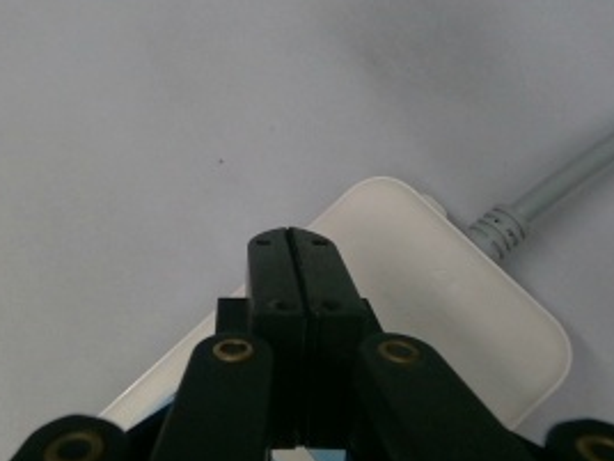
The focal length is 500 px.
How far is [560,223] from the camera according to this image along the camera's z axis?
16.5 centimetres

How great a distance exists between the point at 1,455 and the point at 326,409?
0.143 meters

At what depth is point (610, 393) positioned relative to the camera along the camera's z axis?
152 millimetres

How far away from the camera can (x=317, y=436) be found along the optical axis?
0.079 meters

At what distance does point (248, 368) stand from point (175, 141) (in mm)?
133

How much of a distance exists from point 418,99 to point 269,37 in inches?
2.38

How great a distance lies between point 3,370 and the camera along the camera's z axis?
0.540 ft

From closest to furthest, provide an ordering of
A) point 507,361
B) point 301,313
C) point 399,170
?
1. point 301,313
2. point 507,361
3. point 399,170

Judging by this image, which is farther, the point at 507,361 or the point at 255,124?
the point at 255,124

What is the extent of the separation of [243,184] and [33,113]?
0.316 ft

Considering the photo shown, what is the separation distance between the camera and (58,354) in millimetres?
165

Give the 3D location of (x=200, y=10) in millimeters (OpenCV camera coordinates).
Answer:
(-43, -88, 195)

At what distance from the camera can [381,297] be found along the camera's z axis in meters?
0.134

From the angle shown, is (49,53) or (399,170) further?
(49,53)

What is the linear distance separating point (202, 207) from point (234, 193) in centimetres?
1.2

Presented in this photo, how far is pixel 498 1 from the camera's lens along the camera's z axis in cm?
18.5

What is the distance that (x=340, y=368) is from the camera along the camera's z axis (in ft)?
0.251

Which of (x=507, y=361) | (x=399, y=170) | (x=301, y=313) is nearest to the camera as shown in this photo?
(x=301, y=313)

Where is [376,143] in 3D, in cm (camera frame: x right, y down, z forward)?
(2.3, -3.0, 17.5)

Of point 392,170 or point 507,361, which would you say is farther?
point 392,170

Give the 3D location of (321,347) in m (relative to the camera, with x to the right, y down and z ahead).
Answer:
(0.002, 0.018, 0.076)

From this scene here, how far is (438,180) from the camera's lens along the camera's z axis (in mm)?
170

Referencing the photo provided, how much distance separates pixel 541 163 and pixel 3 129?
7.90 inches
